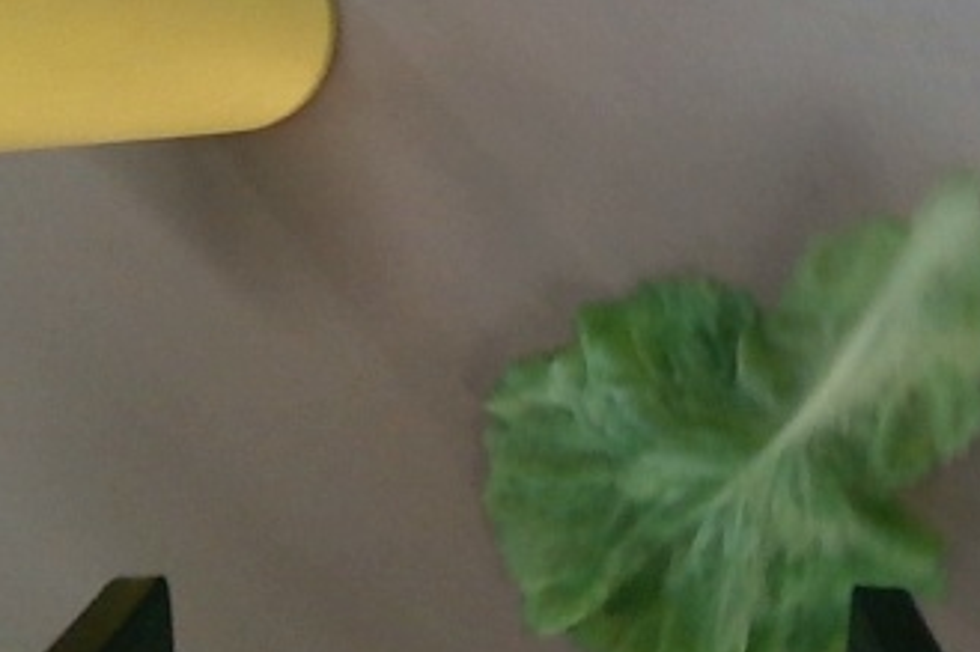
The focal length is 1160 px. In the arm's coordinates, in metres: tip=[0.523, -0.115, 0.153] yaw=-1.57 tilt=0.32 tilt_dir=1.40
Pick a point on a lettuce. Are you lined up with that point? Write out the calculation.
Lettuce: pixel (704, 462)
Spot straight below the gripper: (722, 385)
Error right in the image ≈ -0.003 m
Error up in the image ≈ -0.019 m
Image right, in the arm's axes = (cos(yaw), sin(yaw)) = (cos(-1.57), sin(-1.57)) = (0.001, -1.000)
Image up, in the arm's axes = (-sin(yaw), cos(yaw)) = (1.000, 0.001)
Move = error right * image right + error up * image up = -0.003 * (0.001, -1.000) + (-0.019) * (1.000, 0.001) = (-0.019, 0.003) m
Goal = tip + move = (0.523, -0.115) + (-0.019, 0.003) = (0.504, -0.112) m
Distance to move = sqrt((-0.019)^2 + 0.003^2) = 0.019 m
Lined up (within 0.02 m)? 0.019 < 0.02, so yes
